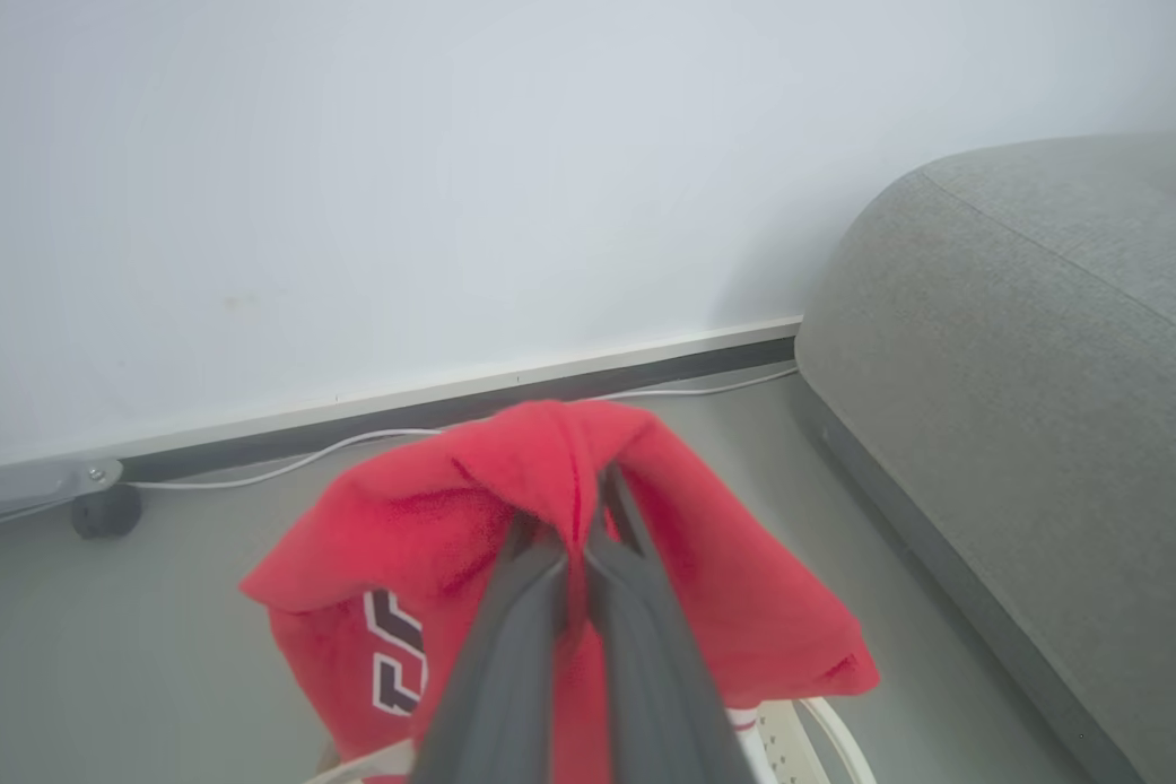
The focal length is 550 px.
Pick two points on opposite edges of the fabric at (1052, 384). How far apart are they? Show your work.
True size ≈ 48.8 cm
Edge pixels: (1052, 141), (1052, 724)
Apparent size = 724 - 141 = 583 px
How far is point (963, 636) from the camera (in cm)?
53.3
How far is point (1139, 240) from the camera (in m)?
0.351
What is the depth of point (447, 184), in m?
0.510
